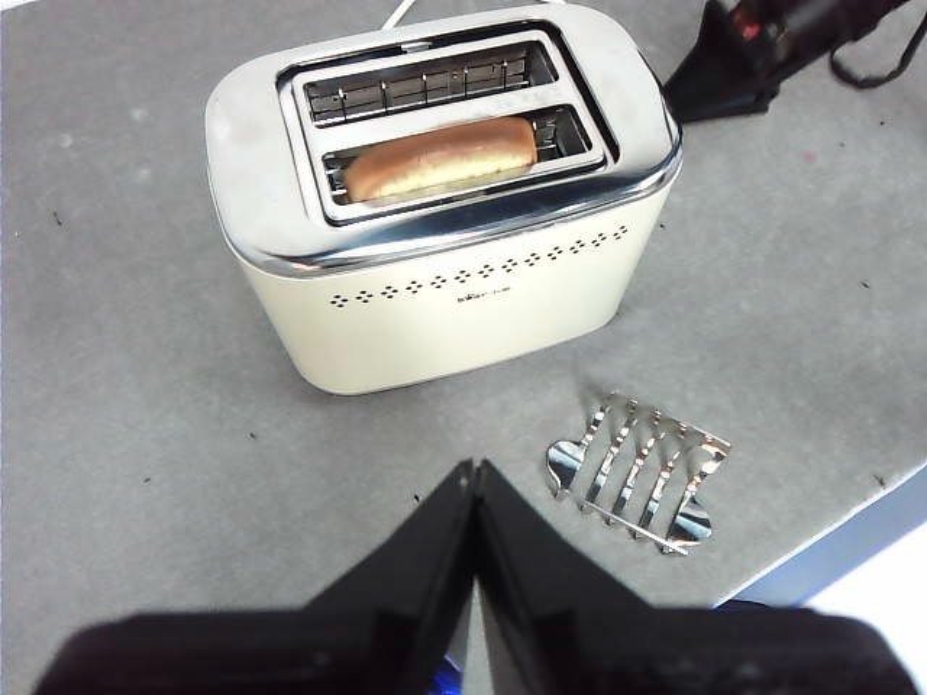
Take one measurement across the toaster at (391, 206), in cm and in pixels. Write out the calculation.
Real size ≈ 23.8 cm
Edges: (228, 244), (680, 140)
Size in pixels = sqrt((680 - 228)^2 + (244 - 140)^2) = 464 px
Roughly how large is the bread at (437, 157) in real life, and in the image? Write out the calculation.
Real size ≈ 9.9 cm
Edges: (345, 177), (533, 137)
Size in pixels = sqrt((533 - 345)^2 + (177 - 137)^2) = 192 px
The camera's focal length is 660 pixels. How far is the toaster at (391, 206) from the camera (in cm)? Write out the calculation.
Distance from the camera = focal length * real size / size in pixels = 660 * 23.8 / 464 = 33.9 cm
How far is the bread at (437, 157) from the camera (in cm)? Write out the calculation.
Distance from the camera = focal length * real size / size in pixels = 660 * 9.9 / 192 = 34.0 cm
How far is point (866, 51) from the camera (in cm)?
64.5
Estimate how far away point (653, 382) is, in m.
0.49
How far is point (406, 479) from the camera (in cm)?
45.0
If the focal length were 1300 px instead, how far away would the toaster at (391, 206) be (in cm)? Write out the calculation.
Distance from the camera = focal length * real size / size in pixels = 1300 * 23.8 / 464 = 66.7 cm
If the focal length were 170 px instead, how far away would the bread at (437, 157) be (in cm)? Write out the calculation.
Distance from the camera = focal length * real size / size in pixels = 170 * 9.9 / 192 = 8.8 cm
